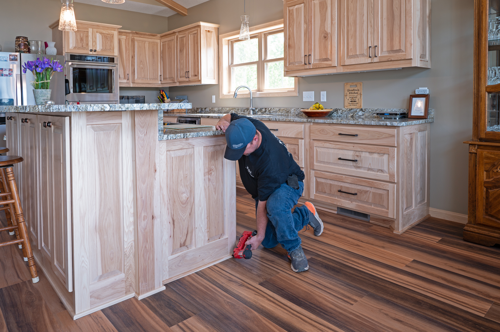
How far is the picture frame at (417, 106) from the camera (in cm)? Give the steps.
Edge pixels: (418, 94), (418, 118)
True size ≈ 21.5 cm
Apparent size = 118 − 94 = 24 px
Focal length ≈ 360 px
Depth = focal length × true size / apparent size = 360 × 21.5 / 24 = 322.5 cm
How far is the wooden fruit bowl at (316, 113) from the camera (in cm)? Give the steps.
Edge pixels: (300, 111), (332, 110)
True size ≈ 32.5 cm
Apparent size = √((332 − 300)² + (111 − 110)²) = 32 px
Depth = focal length × true size / apparent size = 360 × 32.5 / 32 = 365.6 cm
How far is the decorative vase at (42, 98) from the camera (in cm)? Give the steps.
Edge pixels: (32, 90), (51, 90)
True size ≈ 9.6 cm
Apparent size = 51 − 32 = 19 px
Depth = focal length × true size / apparent size = 360 × 9.6 / 19 = 181.9 cm
